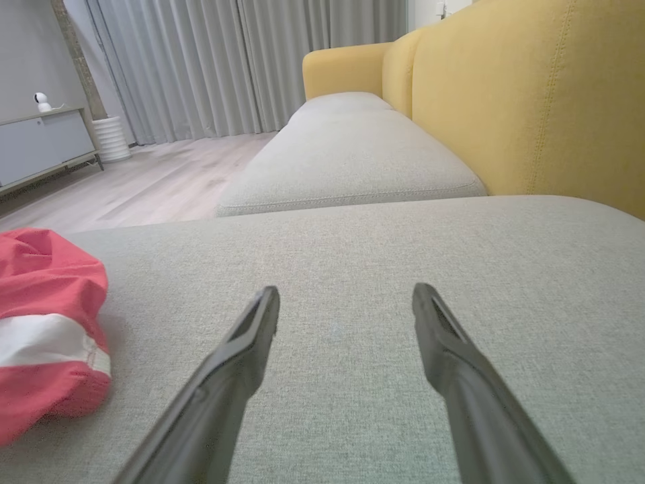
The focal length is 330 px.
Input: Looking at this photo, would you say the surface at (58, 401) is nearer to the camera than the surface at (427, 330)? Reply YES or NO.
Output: NO.
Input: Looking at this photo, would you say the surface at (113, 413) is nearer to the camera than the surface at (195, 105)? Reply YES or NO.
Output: YES.
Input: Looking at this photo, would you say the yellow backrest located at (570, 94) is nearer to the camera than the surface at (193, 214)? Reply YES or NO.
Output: YES.
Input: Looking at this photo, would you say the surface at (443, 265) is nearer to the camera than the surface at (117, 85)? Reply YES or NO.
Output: YES.
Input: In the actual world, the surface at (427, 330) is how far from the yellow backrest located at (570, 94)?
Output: The distance is about 0.577 m.
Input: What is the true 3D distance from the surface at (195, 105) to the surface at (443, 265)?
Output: About 3.989 m, straight-line.
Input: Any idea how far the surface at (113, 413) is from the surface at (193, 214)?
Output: About 1.568 m, straight-line.
